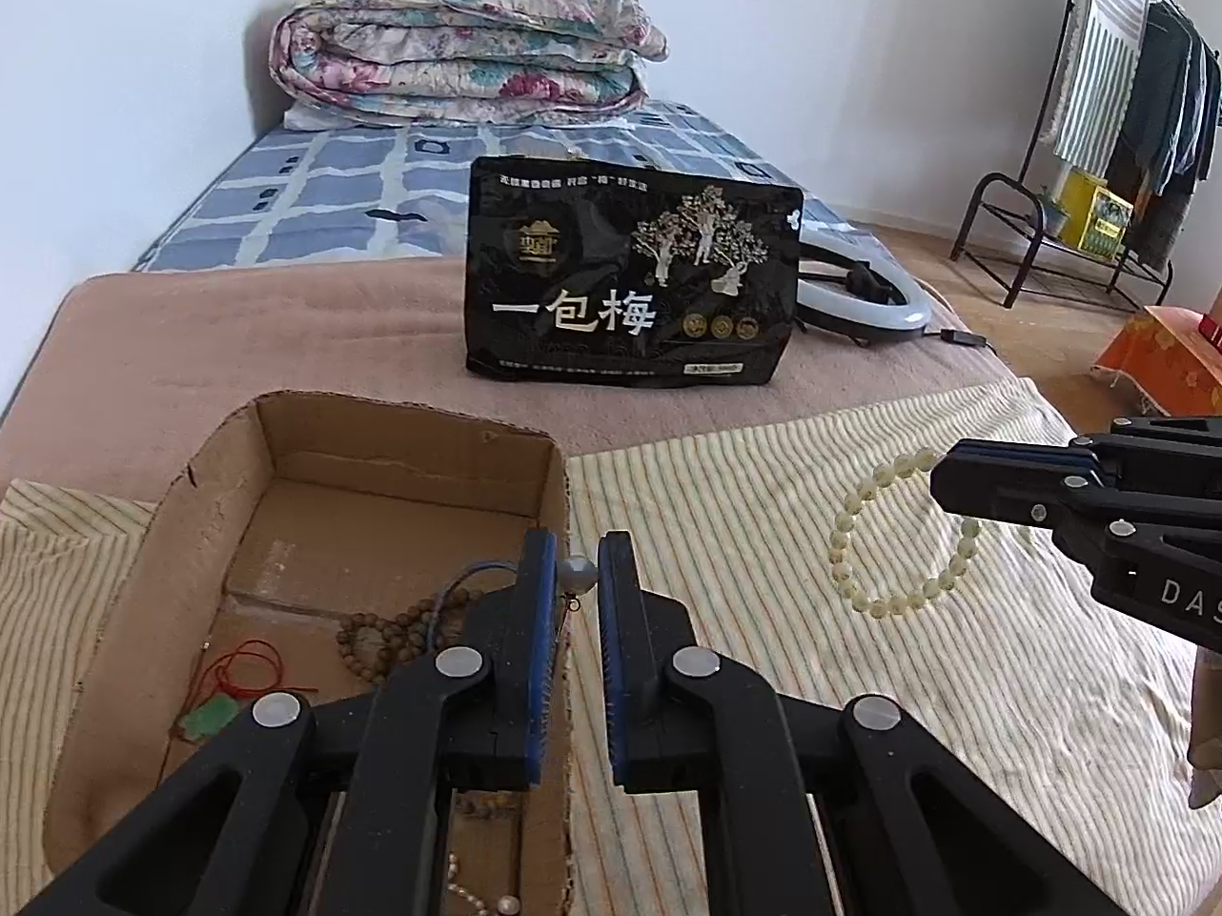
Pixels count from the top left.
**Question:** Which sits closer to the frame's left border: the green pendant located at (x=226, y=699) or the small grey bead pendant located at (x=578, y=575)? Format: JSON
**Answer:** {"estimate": "the green pendant"}

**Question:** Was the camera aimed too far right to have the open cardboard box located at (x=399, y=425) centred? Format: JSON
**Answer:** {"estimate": "yes"}

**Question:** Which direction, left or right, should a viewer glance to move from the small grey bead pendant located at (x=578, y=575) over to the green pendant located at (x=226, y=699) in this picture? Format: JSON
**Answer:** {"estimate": "left"}

